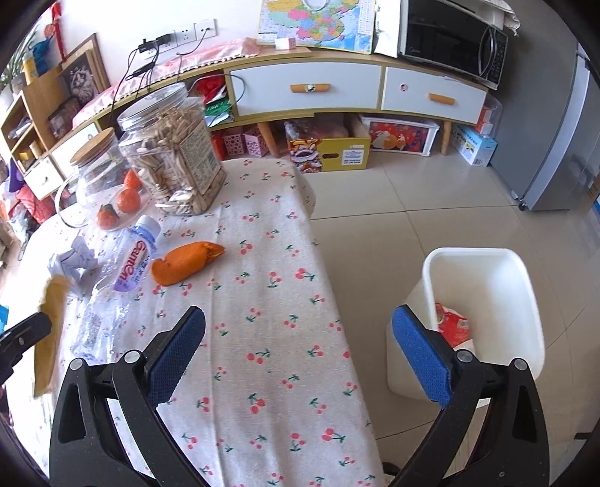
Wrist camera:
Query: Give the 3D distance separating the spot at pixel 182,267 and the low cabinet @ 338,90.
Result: 699 mm
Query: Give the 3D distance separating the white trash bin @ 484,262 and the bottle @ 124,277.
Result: 491 mm
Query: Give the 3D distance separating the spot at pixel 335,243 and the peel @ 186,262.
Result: 462 mm
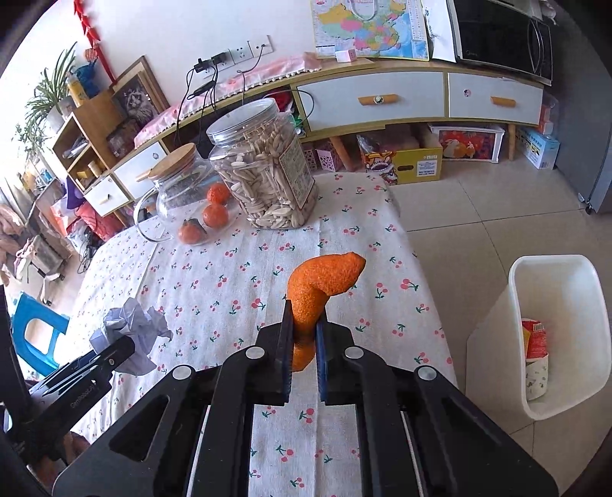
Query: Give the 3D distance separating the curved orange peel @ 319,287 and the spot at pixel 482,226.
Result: 701 mm
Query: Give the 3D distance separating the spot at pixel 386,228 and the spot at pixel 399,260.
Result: 48 mm
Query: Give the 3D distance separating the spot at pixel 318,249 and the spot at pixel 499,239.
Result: 607 mm
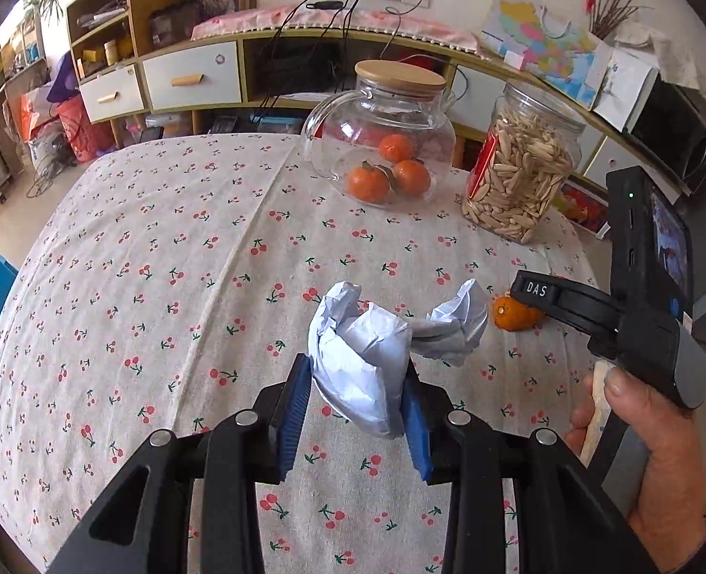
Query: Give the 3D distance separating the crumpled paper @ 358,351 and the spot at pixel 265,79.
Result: 863 mm
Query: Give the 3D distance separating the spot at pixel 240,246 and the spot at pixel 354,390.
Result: 182 mm
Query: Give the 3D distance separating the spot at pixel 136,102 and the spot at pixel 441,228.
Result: 1088 mm
